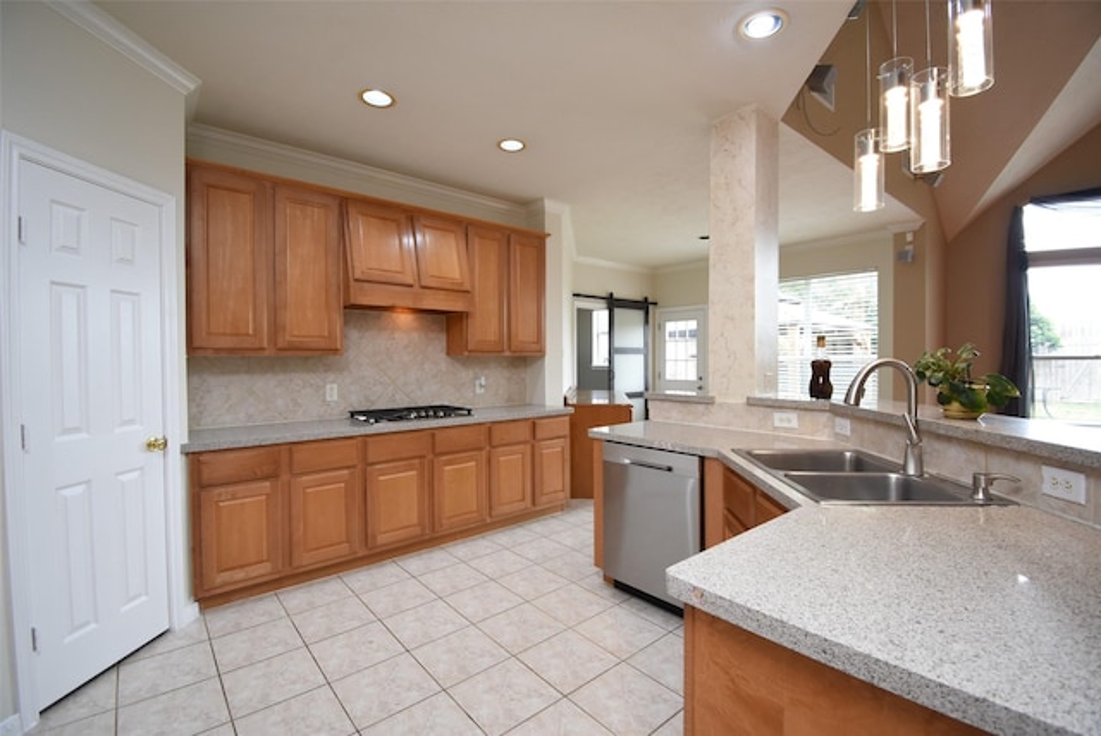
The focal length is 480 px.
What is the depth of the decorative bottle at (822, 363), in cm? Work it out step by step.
Endpoints: (821, 334), (821, 400)
Physical size ≈ 34.6 cm
Size in the image = 400 − 334 = 66 px
Depth = focal length × physical size ÷ size in the image = 480 × 34.6 ÷ 66 = 251.6 cm
